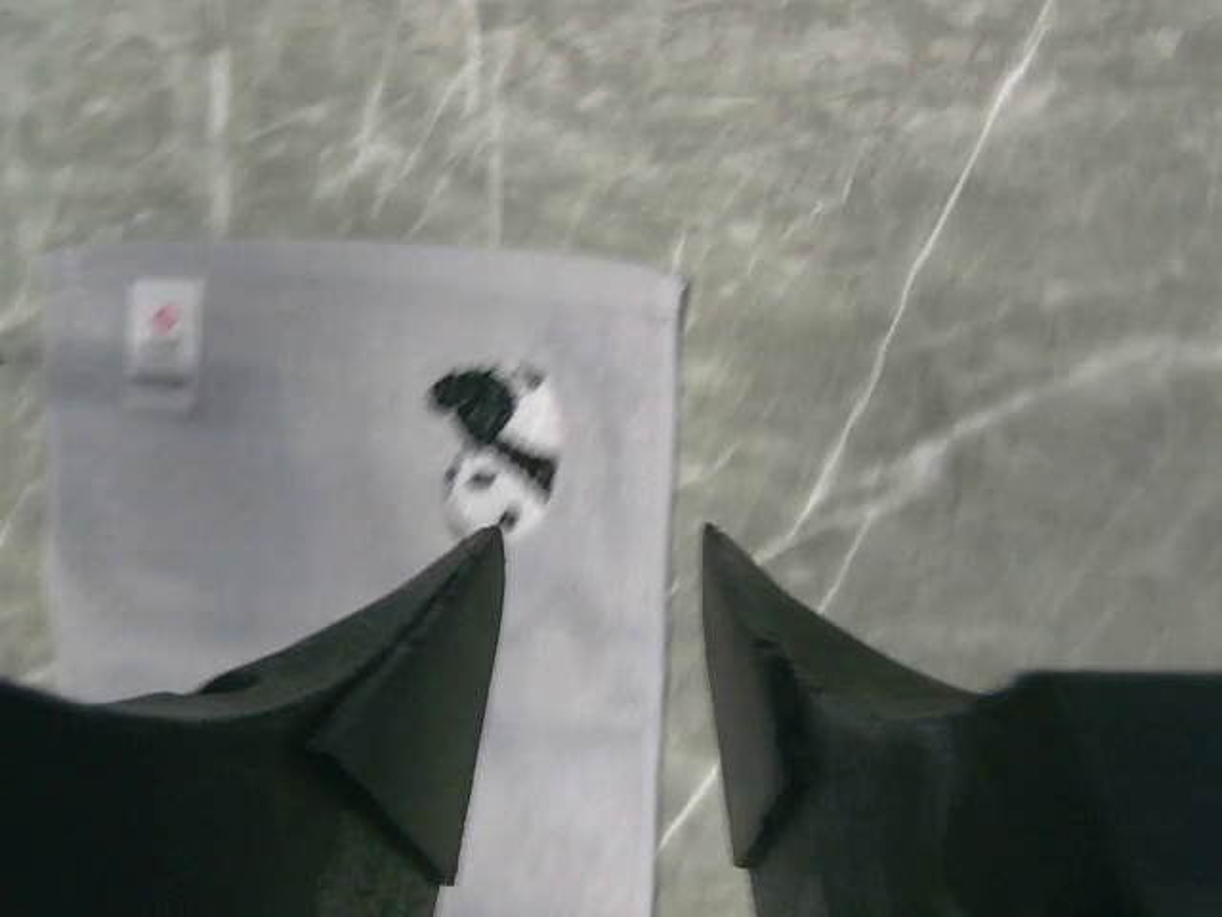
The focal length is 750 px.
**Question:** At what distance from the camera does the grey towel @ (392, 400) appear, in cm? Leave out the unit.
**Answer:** 27.5

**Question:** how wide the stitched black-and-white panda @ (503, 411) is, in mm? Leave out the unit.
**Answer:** 40

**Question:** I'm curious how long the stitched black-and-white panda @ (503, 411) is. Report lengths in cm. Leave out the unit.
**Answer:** 6.0

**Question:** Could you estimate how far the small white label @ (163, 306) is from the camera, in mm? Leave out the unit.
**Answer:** 286

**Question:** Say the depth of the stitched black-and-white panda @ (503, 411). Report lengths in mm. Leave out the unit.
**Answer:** 268

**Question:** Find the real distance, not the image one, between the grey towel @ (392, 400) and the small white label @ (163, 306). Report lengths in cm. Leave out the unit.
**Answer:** 10.0

